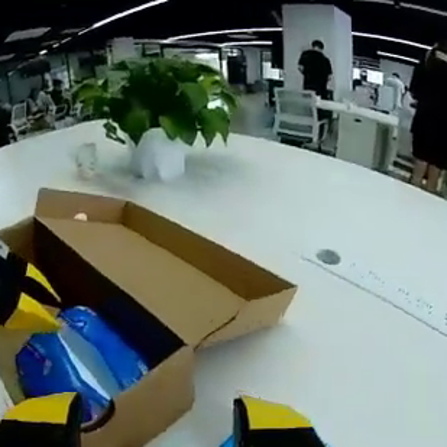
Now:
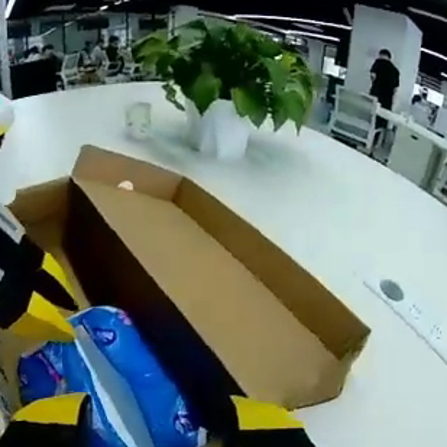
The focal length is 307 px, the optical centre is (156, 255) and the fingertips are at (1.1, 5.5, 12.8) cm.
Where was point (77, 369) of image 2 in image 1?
[59, 351]
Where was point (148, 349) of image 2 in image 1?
[112, 330]
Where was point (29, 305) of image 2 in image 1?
[19, 303]
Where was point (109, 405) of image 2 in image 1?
[85, 372]
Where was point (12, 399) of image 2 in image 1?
[14, 393]
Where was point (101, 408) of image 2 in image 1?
[82, 374]
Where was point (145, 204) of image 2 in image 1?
[98, 229]
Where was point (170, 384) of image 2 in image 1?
[132, 352]
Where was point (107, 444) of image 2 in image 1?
[89, 400]
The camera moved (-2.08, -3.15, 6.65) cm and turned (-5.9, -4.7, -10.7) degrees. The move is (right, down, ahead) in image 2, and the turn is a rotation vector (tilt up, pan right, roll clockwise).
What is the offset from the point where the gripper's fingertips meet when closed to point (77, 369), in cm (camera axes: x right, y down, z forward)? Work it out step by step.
Match in image 1: (59, 351)
Lens distortion: large, but it mostly cancels out here
Corrected for the turn = (59, 351) rotated by (5.9, 4.7, 10.7) degrees = (75, 299)
Parallax in y = 299 - 369 = -70 px
Pixels from centre = 299 - 255 = 44 px
Depth = (focal length · move down - pixels from centre · move ahead) / parallax = (307 · (-3.15) - 44 · 6.65) / (-70) = (-967.05 - 292.6) / (-70) = -1259.65 / (-70) = 18.0 cm
Right of the camera ≈ -5.0 cm
Down from the camera ≈ 7.2 cm
Offset = (right, down, depth) - fingertips = (-5.0, 7.2, 18.0) - (1.1, 5.5, 12.8) = (-6.1, 1.7, 5.2) cm
Is that point where the fingertips would close? no
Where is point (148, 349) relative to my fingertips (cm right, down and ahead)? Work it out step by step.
Match in image 1: (112, 330)
Lens distortion: small
Corrected for the turn = (112, 330) rotated by (5.9, 4.7, 10.7) degrees = (128, 290)
Parallax in y = 290 - 349 = -59 px
Pixels from centre = 290 - 255 = 35 px
Depth = (focal length · move down - pixels from centre · move ahead) / parallax = (307 · (-3.15) - 35 · 6.65) / (-59) = (-967.05 - 232.75) / (-59) = -1199.8 / (-59) = 20.3 cm
Right of the camera ≈ -0.6 cm
Down from the camera ≈ 6.4 cm
Offset = (right, down, depth) - fingertips = (-0.6, 6.4, 20.3) - (1.1, 5.5, 12.8) = (-1.7, 0.9, 7.5) cm
Is that point where the fingertips would close? no
